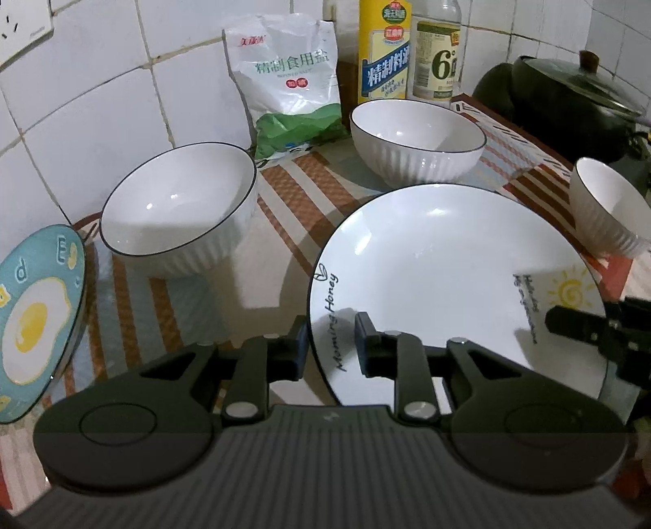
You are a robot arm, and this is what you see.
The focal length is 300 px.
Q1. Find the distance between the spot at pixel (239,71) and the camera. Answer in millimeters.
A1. 248mm

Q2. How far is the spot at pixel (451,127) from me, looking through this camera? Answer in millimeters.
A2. 259mm

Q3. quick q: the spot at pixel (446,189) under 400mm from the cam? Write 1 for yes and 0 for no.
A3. 1

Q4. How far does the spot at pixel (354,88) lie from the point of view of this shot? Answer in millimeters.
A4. 291mm

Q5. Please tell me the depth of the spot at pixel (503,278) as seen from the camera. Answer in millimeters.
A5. 192mm

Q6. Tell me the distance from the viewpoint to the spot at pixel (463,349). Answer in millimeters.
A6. 87mm

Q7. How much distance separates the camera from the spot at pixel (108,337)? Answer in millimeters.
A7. 172mm

